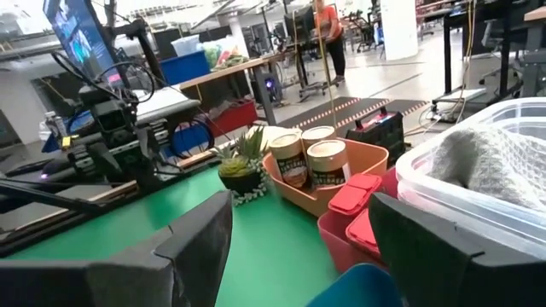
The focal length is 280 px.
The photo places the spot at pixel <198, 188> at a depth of 68.0 centimeters.
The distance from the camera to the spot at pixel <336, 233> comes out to 34.1 centimeters.
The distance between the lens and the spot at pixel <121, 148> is 52.1 centimeters.
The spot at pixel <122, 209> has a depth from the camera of 67.4 centimeters.
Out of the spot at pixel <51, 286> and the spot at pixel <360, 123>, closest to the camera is the spot at pixel <51, 286>.
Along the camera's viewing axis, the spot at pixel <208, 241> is 7.8 centimeters out.
